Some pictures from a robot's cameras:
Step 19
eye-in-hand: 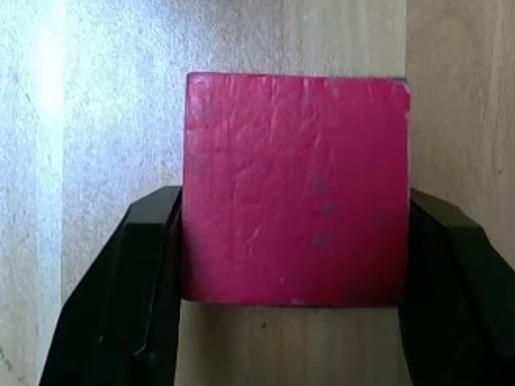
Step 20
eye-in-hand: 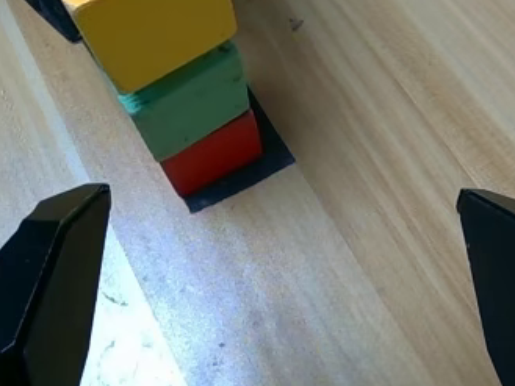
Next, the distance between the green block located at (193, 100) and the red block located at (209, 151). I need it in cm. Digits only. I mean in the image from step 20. 3.8
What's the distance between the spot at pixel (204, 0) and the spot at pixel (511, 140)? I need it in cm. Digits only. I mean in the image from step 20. 15.1
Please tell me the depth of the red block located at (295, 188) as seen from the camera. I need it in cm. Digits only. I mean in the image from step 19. 11.3
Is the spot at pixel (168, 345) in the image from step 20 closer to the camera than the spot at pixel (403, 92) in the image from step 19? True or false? false
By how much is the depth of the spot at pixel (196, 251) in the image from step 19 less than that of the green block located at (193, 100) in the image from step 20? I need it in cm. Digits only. 9.0
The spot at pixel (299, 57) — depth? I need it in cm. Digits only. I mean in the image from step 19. 14.7
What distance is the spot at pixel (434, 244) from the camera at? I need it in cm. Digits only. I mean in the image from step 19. 11.0
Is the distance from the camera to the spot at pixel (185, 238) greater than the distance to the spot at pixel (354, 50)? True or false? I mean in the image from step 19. false
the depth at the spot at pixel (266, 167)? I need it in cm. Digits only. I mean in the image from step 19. 11.3
